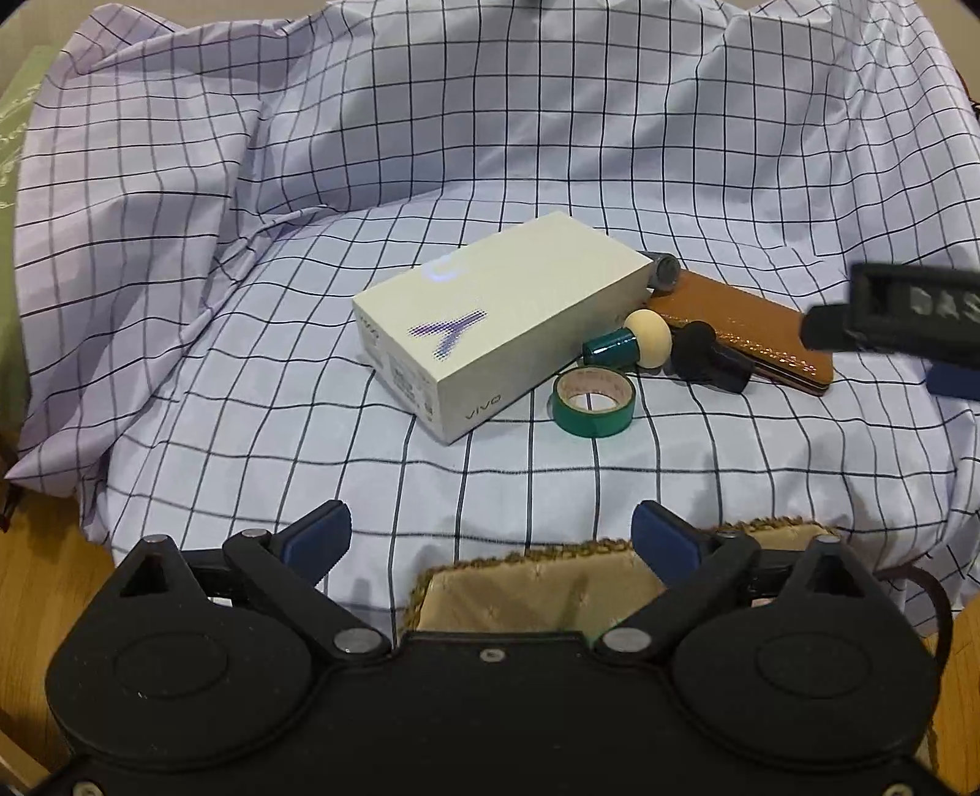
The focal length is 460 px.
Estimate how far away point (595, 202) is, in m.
0.437
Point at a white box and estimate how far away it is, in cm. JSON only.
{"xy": [467, 330], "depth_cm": 23.3}
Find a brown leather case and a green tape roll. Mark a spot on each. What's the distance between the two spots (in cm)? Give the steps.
Brown leather case: pixel (764, 330), depth ≈ 28.5 cm
Green tape roll: pixel (580, 421), depth ≈ 24.0 cm
Gap in the image plane ≈ 16.0 cm
Depth gap = 28.5 - 24.0 = 4.5 cm
Total distance = √(gap in the image plane² + depth gap²) = √(16.0² + 4.5²) = 16.6 cm
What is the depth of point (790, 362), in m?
0.264
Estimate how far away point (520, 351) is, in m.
0.242
